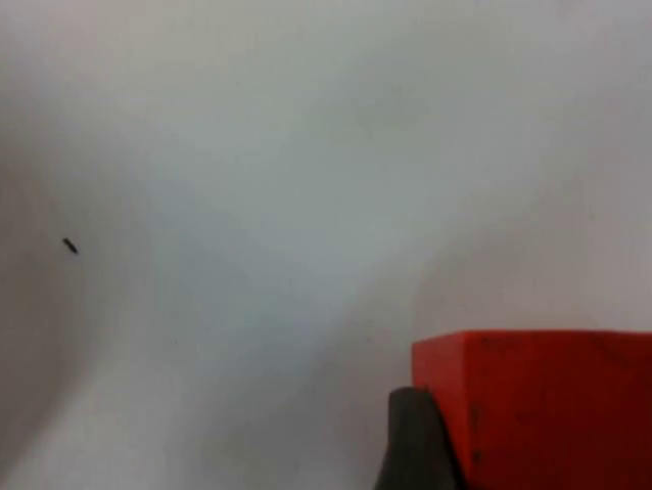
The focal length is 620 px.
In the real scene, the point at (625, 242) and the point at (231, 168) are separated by 99 mm, point to point.
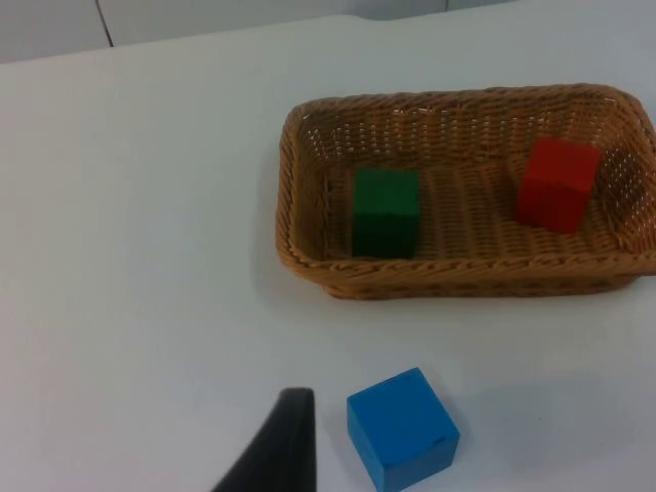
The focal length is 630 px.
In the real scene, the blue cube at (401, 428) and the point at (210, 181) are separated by 307 mm, point to point.
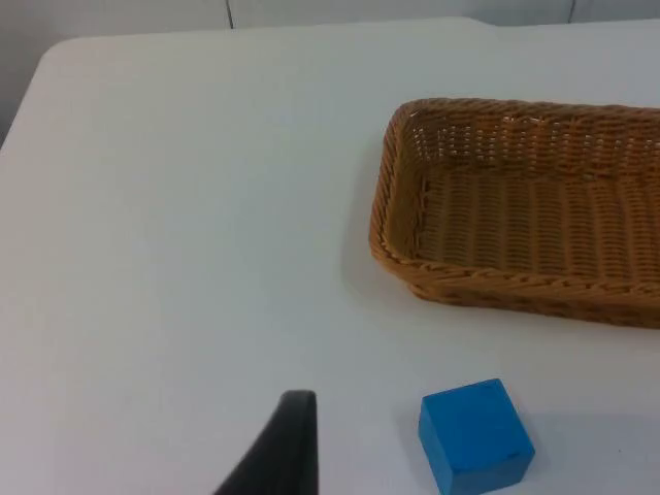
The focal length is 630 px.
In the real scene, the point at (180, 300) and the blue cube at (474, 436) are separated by 248 mm, point to point.
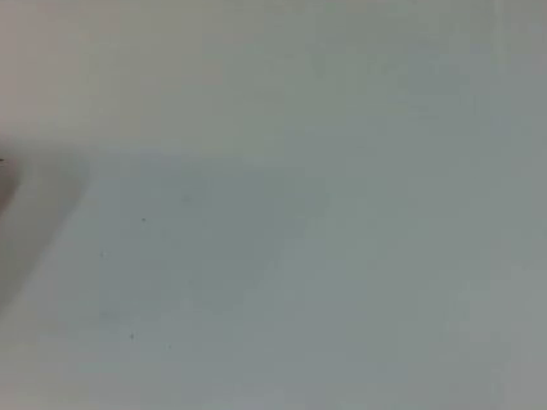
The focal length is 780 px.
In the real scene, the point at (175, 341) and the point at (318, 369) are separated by 91 mm, point to point.
